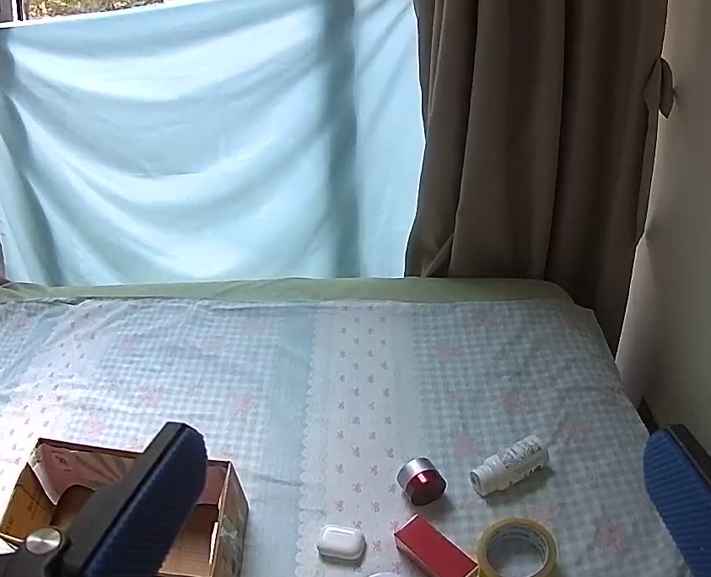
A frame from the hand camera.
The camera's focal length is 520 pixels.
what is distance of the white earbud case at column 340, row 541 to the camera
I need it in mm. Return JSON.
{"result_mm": 600}

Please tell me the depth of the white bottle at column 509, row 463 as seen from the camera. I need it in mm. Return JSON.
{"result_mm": 639}

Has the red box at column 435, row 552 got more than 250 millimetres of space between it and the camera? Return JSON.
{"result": true}

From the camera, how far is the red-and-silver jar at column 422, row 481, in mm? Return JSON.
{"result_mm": 637}

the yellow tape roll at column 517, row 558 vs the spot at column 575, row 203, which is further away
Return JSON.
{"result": "spot at column 575, row 203"}

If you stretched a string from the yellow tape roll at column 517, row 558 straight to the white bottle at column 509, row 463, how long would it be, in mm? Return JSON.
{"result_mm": 132}

